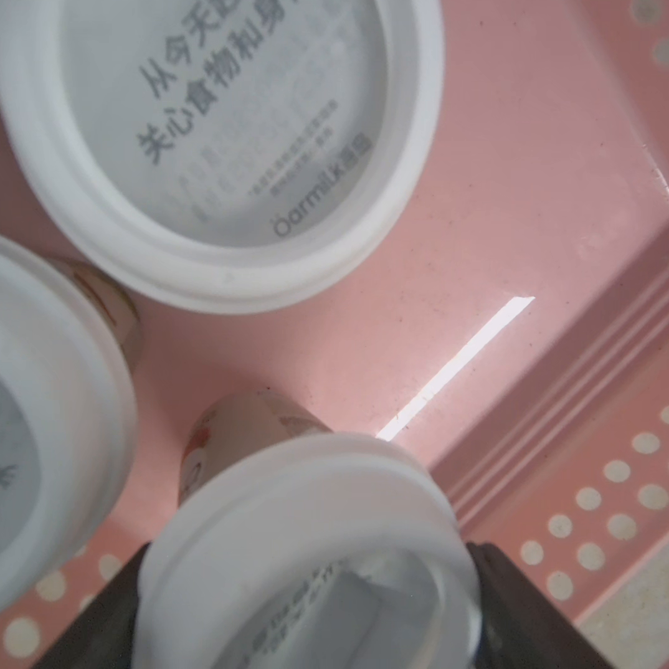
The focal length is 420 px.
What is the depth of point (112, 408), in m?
0.077
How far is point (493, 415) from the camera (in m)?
0.167
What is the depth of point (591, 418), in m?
0.174
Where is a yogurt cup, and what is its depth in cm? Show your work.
Pixel: (214, 63)
Opposite edges: (4, 117), (436, 117)
Size in pixels = 436 - 4 = 432 px
Actual size ≈ 5.9 cm
Depth = focal length · actual size / size in pixels = 420 · 5.9 / 432 = 5.7 cm
